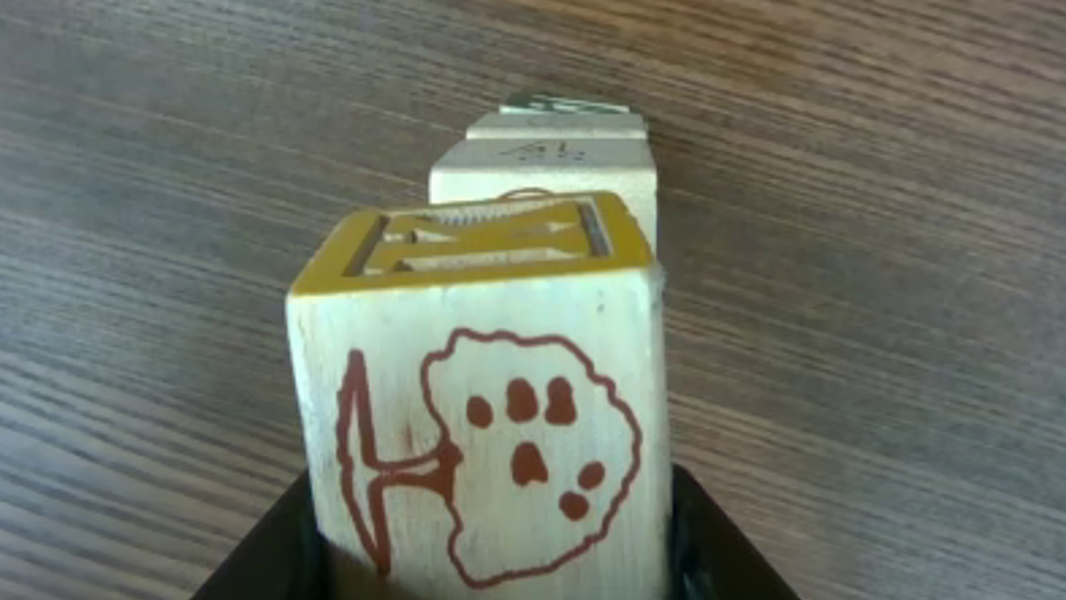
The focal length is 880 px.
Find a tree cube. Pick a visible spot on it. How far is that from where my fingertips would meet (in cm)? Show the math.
Where the fingertips would meet: at (499, 505), depth ≈ 9.5 cm
Tree cube: at (476, 305), depth ≈ 7.3 cm
Forward = object depth - fingertip depth = 7.3 - 9.5 = -2.2 cm
Right of the fingertips ≈ -0.2 cm
Down from the fingertips ≈ -2.5 cm
Straight-line distance = sqrt(forward^2 + right^2 + down^2) = sqrt((-2.2)^2 + (-0.2)^2 + (-2.5)^2) = 3.3 cm
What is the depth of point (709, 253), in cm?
20.7
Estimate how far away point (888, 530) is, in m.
0.215
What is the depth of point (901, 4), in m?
0.191
